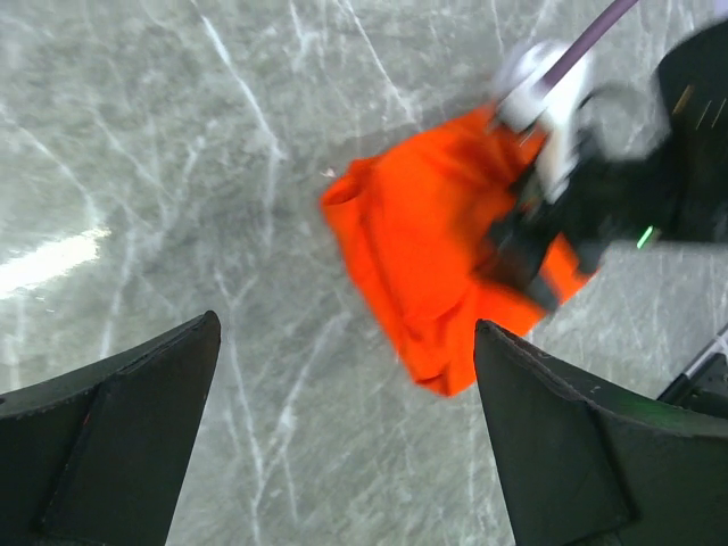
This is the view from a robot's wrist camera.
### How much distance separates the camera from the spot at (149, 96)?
approximately 27.7 centimetres

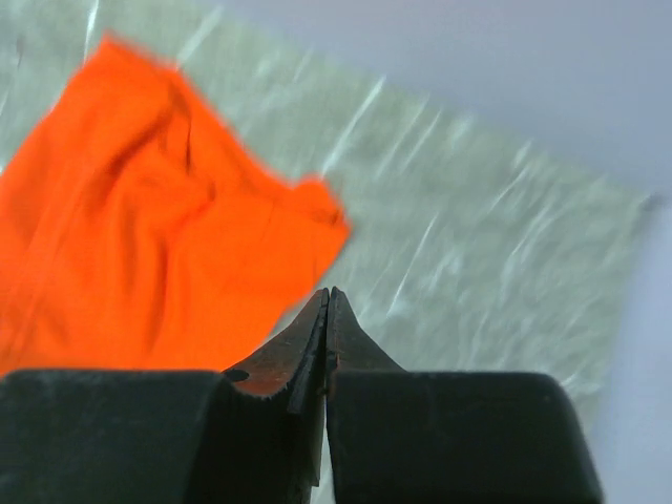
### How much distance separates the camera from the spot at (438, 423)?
approximately 3.1 centimetres

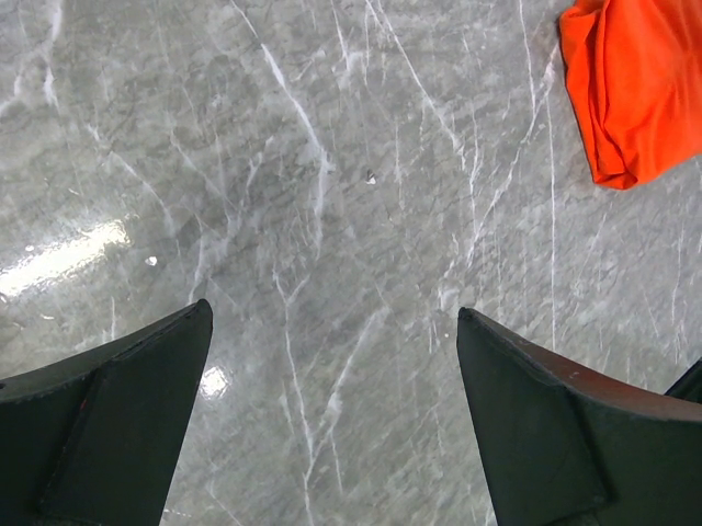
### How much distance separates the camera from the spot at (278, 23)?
approximately 31.3 centimetres

